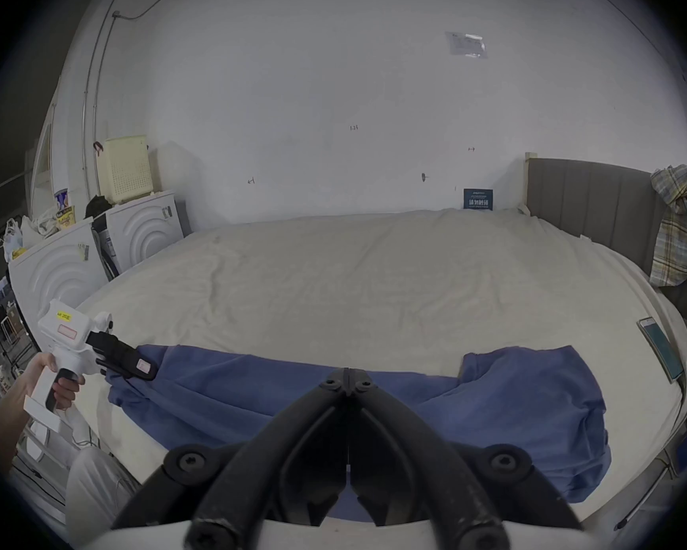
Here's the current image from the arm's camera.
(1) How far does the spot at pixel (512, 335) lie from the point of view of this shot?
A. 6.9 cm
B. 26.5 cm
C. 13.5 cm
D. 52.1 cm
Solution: B
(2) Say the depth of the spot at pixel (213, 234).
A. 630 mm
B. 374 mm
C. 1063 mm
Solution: C
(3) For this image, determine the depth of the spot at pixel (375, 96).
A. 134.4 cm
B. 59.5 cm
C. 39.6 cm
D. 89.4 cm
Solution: D
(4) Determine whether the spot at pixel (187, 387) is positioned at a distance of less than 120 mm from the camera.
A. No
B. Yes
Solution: A
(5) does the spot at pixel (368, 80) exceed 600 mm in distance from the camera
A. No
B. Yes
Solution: B
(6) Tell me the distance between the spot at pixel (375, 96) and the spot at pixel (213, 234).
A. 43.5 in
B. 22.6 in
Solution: A
